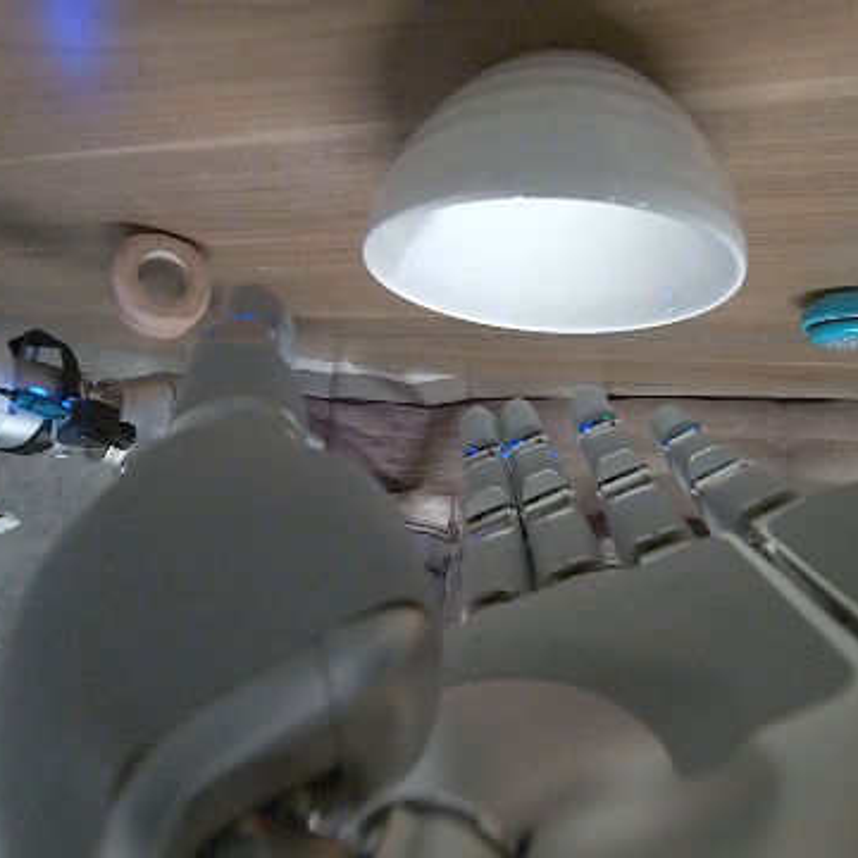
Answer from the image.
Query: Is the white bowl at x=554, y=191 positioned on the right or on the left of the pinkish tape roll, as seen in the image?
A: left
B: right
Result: B
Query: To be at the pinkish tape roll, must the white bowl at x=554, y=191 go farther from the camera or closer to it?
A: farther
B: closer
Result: A
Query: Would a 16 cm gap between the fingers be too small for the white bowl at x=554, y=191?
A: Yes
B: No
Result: B
